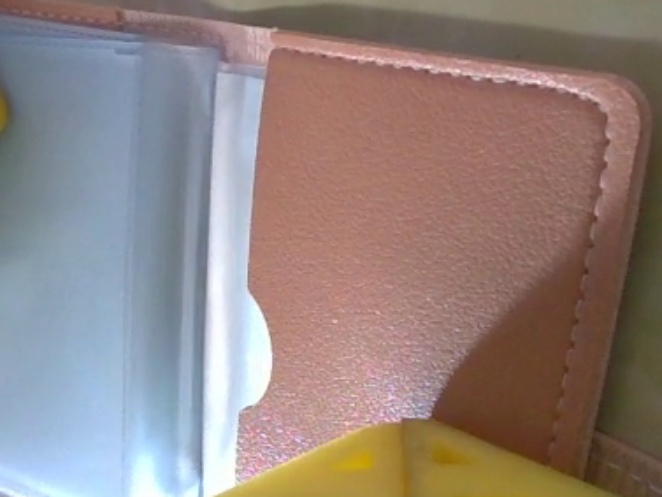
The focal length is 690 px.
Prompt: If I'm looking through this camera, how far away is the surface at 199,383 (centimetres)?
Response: Approx. 12.6 centimetres

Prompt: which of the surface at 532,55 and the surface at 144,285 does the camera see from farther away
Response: The surface at 144,285

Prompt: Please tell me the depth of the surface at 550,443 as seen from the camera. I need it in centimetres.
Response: Approx. 8.0 centimetres

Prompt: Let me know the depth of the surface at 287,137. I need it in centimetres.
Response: Approx. 10.1 centimetres

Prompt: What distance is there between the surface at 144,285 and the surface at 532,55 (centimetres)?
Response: Approx. 8.0 centimetres

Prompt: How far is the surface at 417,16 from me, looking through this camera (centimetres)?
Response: Approx. 9.2 centimetres

